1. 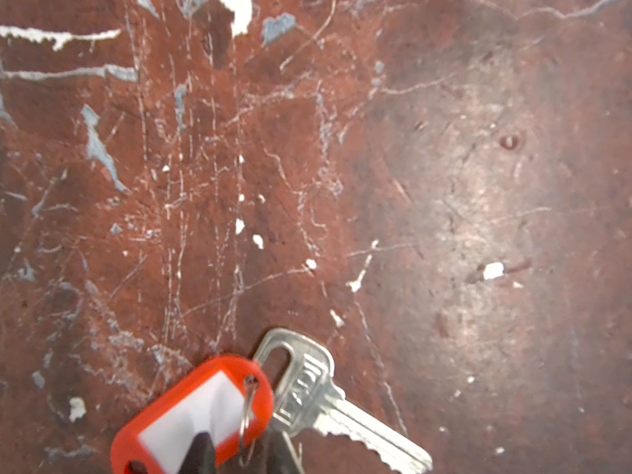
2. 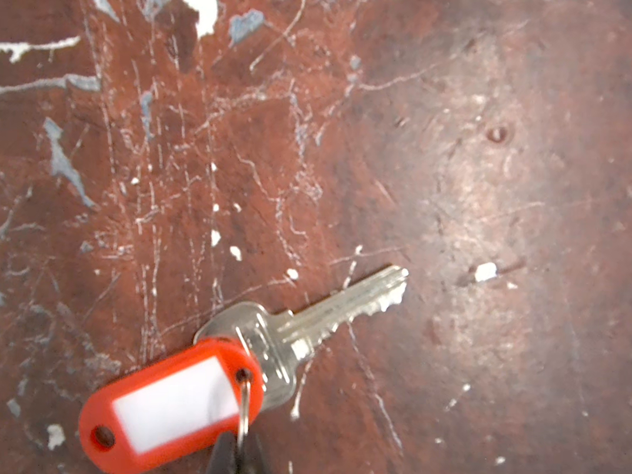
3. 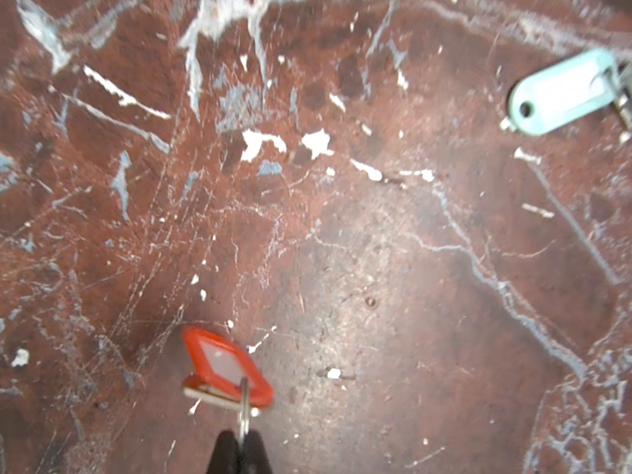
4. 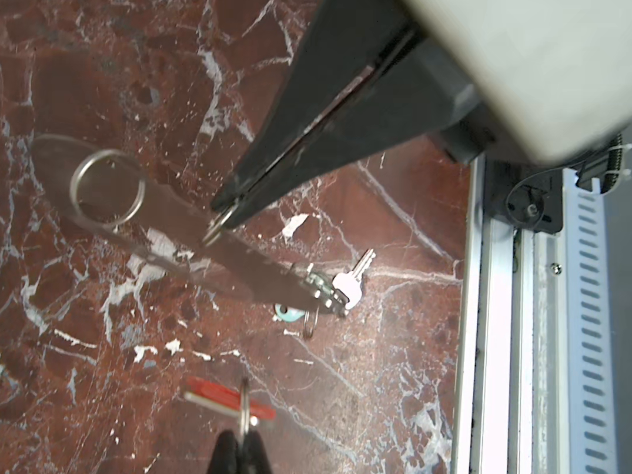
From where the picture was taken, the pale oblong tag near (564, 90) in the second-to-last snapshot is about 18.1 cm away.
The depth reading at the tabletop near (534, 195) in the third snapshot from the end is 10.3 cm.
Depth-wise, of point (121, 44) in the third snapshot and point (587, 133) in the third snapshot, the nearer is point (121, 44) in the third snapshot.
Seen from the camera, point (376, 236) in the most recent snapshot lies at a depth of 35.6 cm.
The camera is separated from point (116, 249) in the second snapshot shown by 9.1 cm.
